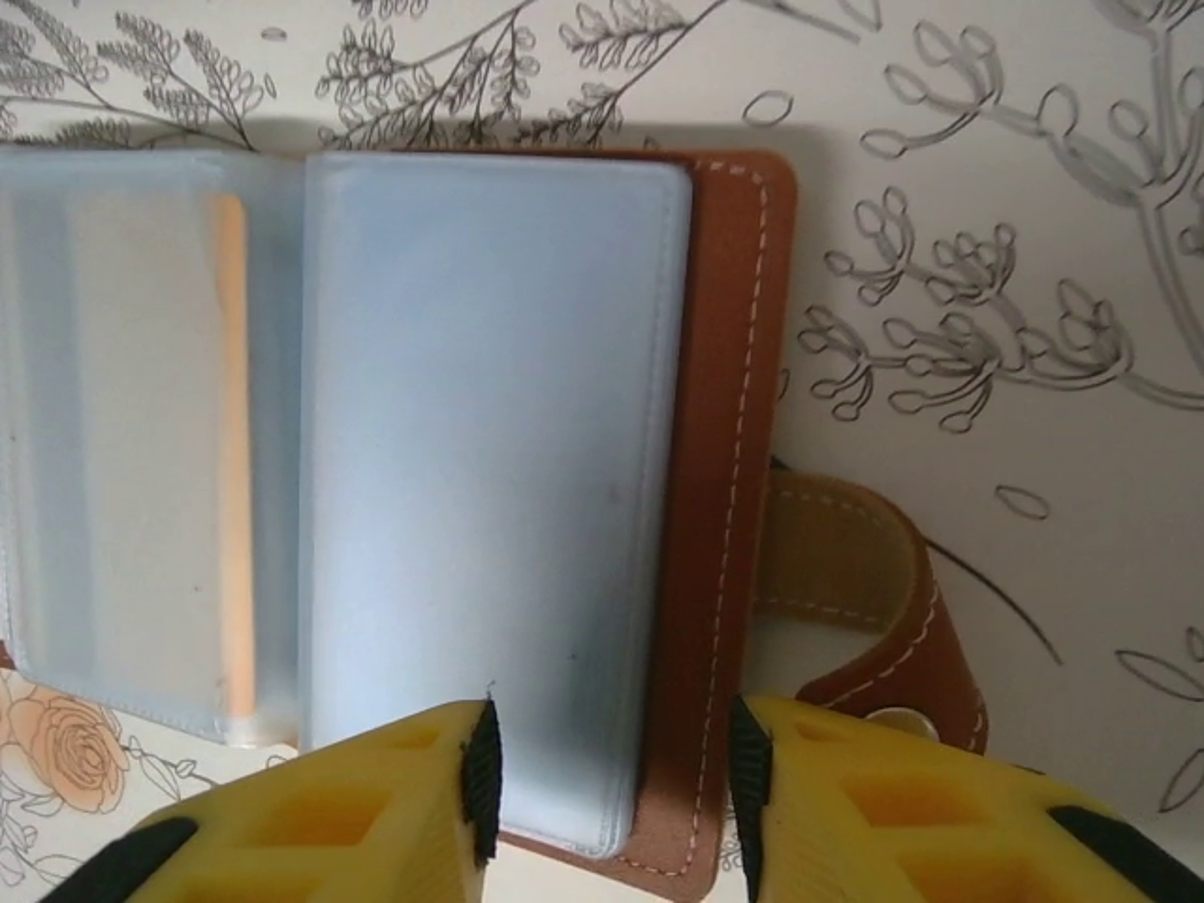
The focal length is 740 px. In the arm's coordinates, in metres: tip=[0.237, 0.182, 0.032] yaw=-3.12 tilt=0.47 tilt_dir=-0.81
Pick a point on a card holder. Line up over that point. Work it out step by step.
Card holder: at (147, 290)
Spot straight below the gripper: (640, 695)
Offset right in the picture: about -0.083 m
Offset up in the picture: about 0.061 m
Picture right, in the arm's axes = (cos(yaw), sin(yaw)) = (cos(-3.12), sin(-3.12)) = (-1.000, -0.022)
Picture up, in the arm's axes = (-sin(yaw), cos(yaw)) = (0.022, -1.000)
Move = offset right * picture right + offset up * picture up = -0.083 * (-1.000, -0.022) + 0.061 * (0.022, -1.000) = (0.084, -0.059) m
New position = tip + move = (0.237, 0.182) + (0.084, -0.059) = (0.321, 0.123) m
Length of the move = sqrt(0.084^2 + (-0.059)^2) = 0.103 m
Lined up before moving (within 0.02 m)? 0.103 >= 0.02, so no
